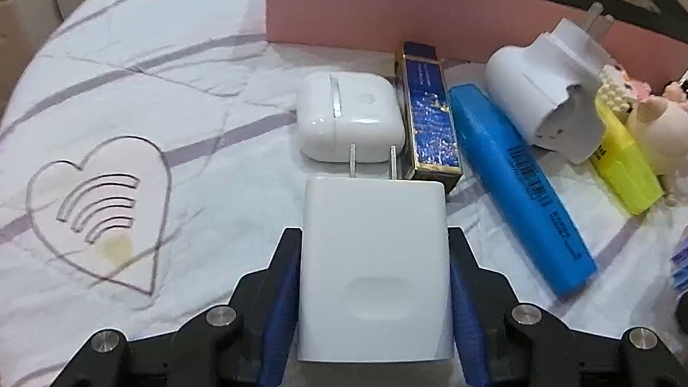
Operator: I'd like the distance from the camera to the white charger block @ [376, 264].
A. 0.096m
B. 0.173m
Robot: A.
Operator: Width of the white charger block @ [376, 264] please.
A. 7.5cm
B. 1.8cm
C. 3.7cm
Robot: C.
